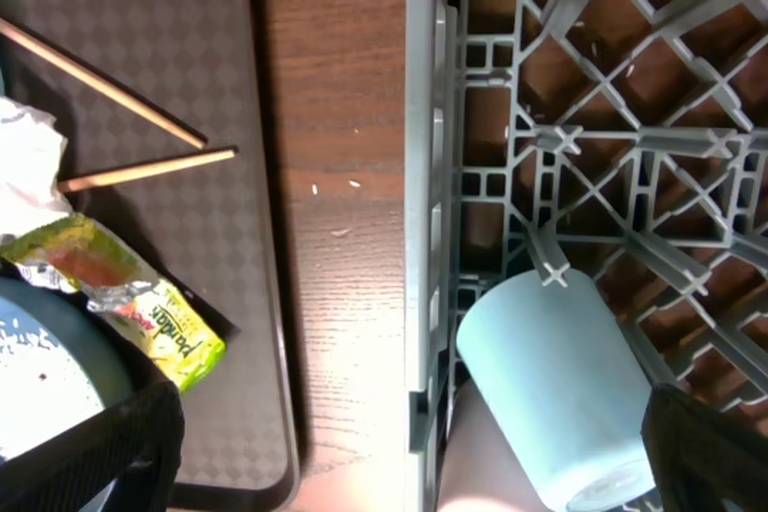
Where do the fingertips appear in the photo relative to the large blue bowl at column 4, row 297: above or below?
below
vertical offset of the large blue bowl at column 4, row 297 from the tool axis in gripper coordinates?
down: 8.4 centimetres
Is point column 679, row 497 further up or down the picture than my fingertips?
down
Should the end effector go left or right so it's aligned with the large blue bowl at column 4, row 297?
left
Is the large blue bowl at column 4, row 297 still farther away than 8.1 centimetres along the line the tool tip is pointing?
yes
